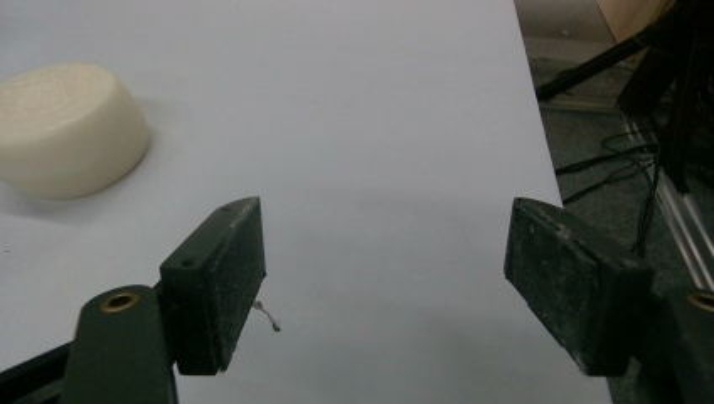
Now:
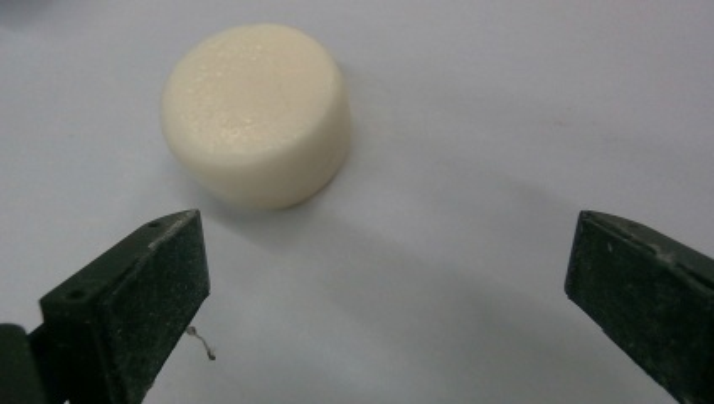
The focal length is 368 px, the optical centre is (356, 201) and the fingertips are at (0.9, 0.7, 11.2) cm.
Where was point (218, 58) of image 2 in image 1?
[18, 84]
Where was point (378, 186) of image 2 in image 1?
[173, 165]
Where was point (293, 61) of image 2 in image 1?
[81, 77]
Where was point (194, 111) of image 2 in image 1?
out of view
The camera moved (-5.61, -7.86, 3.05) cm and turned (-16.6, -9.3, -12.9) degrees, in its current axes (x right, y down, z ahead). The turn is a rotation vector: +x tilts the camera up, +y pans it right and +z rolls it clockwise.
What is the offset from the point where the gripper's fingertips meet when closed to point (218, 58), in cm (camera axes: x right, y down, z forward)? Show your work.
In image 1: (18, 84)
Lens distortion: small
With the camera's turn undone = (18, 84) rotated by (16.6, 9.3, 12.9) degrees = (116, -98)
Parallax in y = -98 − 58 = -156 px
Pixels from centre = -98 − 201 = -299 px
Depth = (focal length × move down − pixels from centre × move ahead) / parallax = (368 × (-7.86) − (-299) × 3.05) / (-156) = (-2892.48 − (-911.95)) / (-156) = -1980.53 / (-156) = 12.7 cm
Right of the camera = (x − centre x) × depth / focal length = (218 − 356) × 12.7 / 368 = -4.8 cm
Down from the camera = (y − centre y) × depth / focal length = (58 − 201) × 12.7 / 368 = -4.9 cm
Offset = (right, down, depth) − fingertips = (-4.8, -4.9, 12.7) − (0.9, 0.7, 11.2) = (-5.7, -5.6, 1.5) cm
Would the fingertips close on that exact spot? no
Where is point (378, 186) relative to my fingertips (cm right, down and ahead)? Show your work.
In image 1: (173, 165)
Lens distortion: small
With the camera's turn undone = (173, 165) rotated by (16.6, 9.3, 12.9) degrees = (255, 22)
Parallax in y = 22 − 186 = -164 px
Pixels from centre = 22 − 201 = -179 px
Depth = (focal length × move down − pixels from centre × move ahead) / parallax = (368 × (-7.86) − (-179) × 3.05) / (-164) = (-2892.48 − (-545.95)) / (-164) = -2346.53 / (-164) = 14.3 cm
Right of the camera = (x − centre x) × depth / focal length = (378 − 356) × 14.3 / 368 = 0.9 cm
Down from the camera = (y − centre y) × depth / focal length = (186 − 201) × 14.3 / 368 = -0.6 cm
Offset = (right, down, depth) − fingertips = (0.9, -0.6, 14.3) − (0.9, 0.7, 11.2) = (0.0, -1.3, 3.1) cm
Would the fingertips close on that exact spot? no
